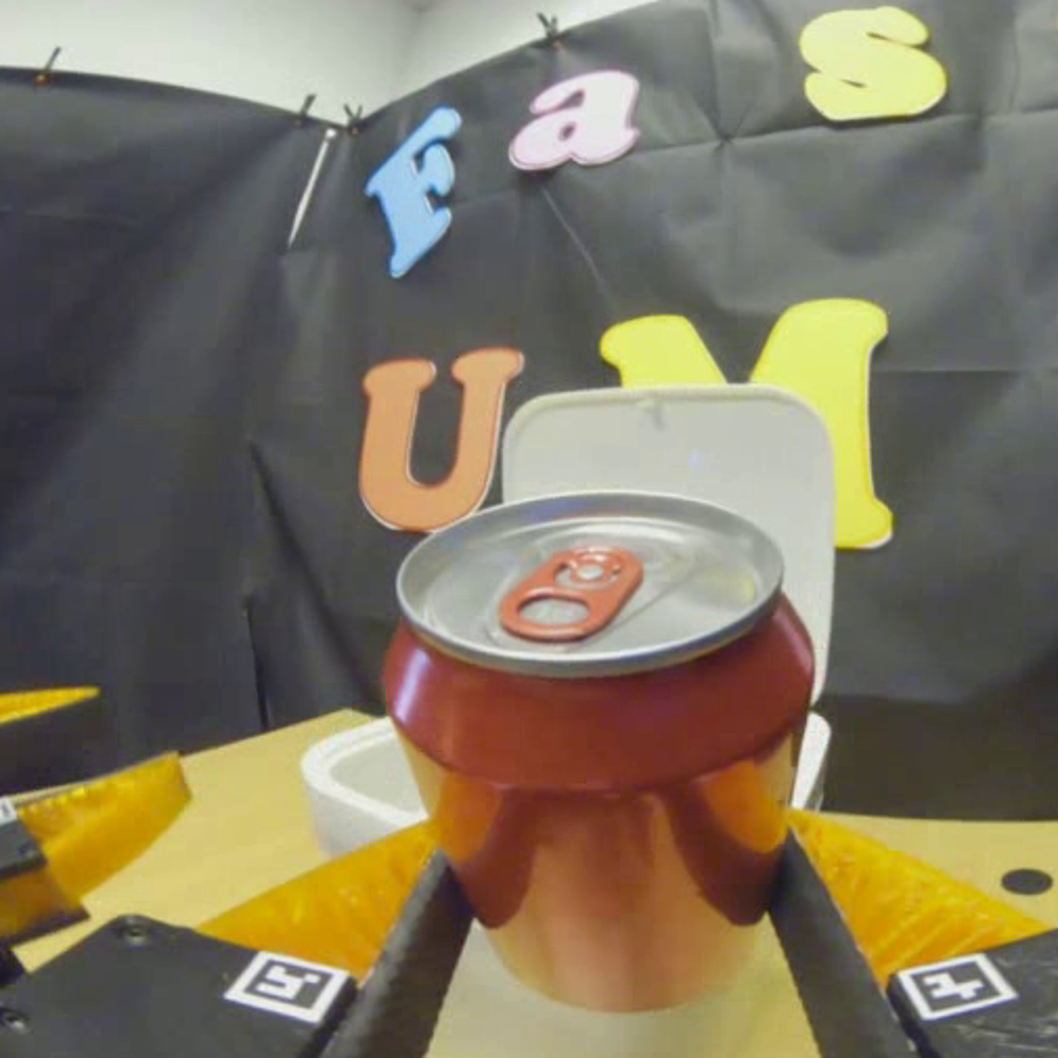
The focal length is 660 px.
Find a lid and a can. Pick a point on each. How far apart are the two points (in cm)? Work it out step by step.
Lid: pixel (579, 585), depth: about 9.0 cm
Can: pixel (596, 679), depth: about 7.7 cm
Offset across the image: about 1.2 cm
Depth offset = 9.0 - 7.7 = 1.3 cm
Total distance = sqrt(offset across the image^2 + depth offset^2) = sqrt(1.2^2 + 1.3^2) = 1.8 cm
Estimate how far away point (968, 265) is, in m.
0.598
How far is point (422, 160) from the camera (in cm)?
101.7
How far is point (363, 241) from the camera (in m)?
1.067
